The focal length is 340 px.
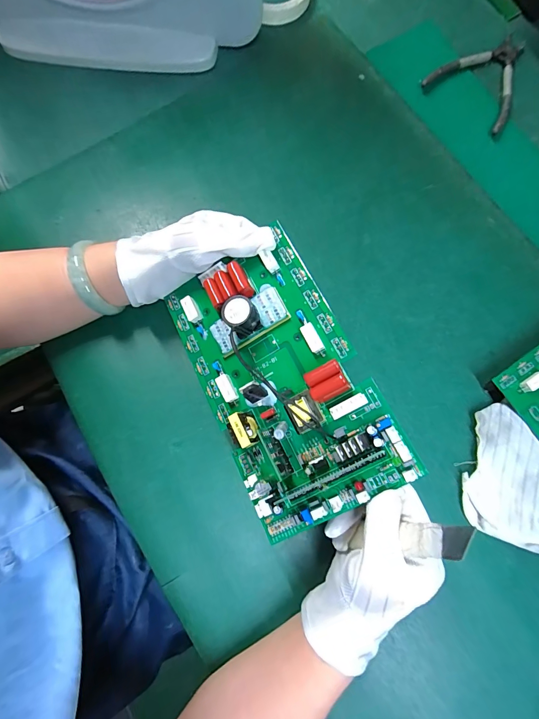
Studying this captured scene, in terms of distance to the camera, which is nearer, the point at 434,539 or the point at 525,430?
the point at 434,539

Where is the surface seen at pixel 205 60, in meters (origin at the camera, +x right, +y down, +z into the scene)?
(-0.077, -0.360, 0.406)

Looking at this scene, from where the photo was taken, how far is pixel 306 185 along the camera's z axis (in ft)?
1.248

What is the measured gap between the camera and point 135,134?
39.3cm

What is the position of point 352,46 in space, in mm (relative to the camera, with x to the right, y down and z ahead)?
(103, -392, 421)

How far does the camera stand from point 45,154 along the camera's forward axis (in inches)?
15.16

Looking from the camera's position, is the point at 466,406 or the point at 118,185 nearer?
the point at 466,406

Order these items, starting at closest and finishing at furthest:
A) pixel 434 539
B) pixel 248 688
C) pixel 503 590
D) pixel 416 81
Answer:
1. pixel 434 539
2. pixel 248 688
3. pixel 503 590
4. pixel 416 81

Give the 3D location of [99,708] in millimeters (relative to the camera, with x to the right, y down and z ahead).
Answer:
(-179, 369, 354)

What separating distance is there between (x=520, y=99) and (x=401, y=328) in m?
0.330

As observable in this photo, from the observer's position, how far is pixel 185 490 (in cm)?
32.4

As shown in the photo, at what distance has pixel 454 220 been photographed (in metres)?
0.384

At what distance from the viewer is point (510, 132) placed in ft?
1.315

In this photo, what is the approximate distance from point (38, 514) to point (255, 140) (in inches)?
17.27

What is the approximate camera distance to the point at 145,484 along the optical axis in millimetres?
323

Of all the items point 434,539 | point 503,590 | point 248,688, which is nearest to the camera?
point 434,539

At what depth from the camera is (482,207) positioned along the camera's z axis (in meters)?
0.388

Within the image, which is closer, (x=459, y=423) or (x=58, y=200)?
(x=459, y=423)

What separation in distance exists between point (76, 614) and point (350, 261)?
420mm

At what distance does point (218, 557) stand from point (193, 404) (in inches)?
5.61

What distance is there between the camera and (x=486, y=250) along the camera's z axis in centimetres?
37.5

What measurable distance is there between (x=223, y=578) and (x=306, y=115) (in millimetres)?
504

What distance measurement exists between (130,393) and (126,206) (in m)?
0.210
